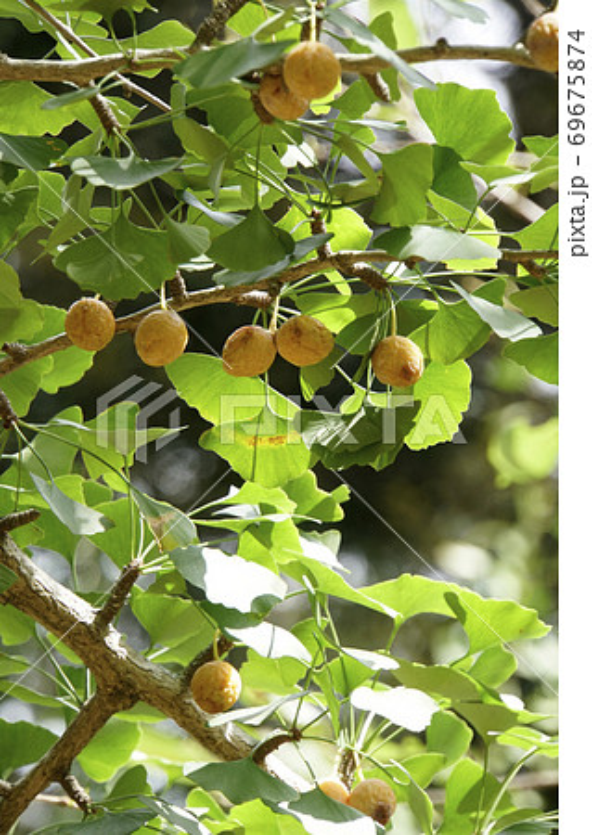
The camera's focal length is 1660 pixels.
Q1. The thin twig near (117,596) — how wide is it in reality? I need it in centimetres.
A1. 0.9 centimetres

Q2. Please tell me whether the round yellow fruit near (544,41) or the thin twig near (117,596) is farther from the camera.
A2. the thin twig

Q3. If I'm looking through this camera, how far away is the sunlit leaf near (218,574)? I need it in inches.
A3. 33.5 inches

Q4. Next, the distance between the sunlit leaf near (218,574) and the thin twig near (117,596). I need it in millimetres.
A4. 99 millimetres

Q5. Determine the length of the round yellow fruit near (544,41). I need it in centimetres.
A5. 2.3 centimetres

